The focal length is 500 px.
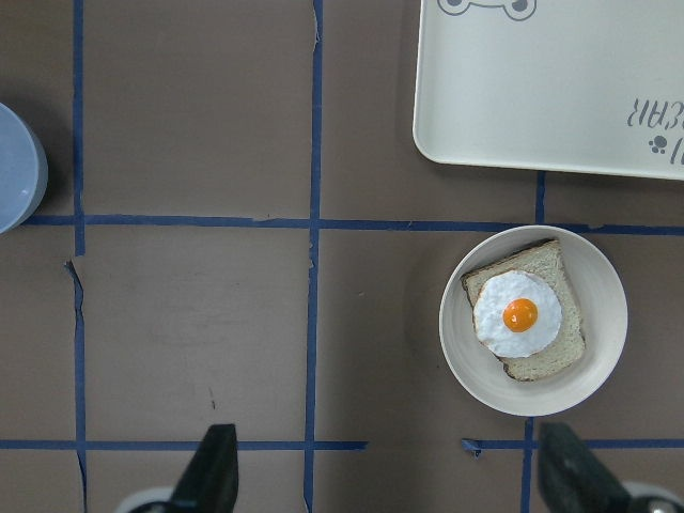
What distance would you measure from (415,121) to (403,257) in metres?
0.140

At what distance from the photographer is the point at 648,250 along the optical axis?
0.540 m

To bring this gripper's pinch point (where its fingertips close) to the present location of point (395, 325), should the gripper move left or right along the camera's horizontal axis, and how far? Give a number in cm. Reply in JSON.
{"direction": "right", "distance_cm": 4.2}

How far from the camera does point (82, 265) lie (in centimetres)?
51.0

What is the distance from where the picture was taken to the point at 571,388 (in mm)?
525

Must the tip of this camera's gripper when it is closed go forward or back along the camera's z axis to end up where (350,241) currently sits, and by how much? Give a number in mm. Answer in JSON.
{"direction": "forward", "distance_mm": 363}

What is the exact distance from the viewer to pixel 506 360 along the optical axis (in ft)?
1.709

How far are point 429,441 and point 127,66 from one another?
1.653 ft

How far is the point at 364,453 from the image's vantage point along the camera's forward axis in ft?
1.764

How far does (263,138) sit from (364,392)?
29.0 centimetres

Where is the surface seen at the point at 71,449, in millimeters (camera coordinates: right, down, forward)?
(-289, 202, 522)

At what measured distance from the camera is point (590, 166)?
20.79 inches

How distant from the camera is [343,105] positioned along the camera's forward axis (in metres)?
0.514

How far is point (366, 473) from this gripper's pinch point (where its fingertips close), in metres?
0.418

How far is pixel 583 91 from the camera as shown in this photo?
52.4 centimetres

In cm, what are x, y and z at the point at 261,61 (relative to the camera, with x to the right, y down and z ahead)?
(-8.6, -20.2, 50.7)

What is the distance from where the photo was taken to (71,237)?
0.508m

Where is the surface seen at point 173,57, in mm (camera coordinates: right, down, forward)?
(-174, -204, 502)

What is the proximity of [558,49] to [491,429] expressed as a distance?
16.24 inches

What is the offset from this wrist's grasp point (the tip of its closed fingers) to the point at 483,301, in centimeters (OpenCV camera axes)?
(12.9, -1.3, 34.5)

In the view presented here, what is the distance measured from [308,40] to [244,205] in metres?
0.182

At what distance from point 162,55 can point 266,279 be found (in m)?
0.251
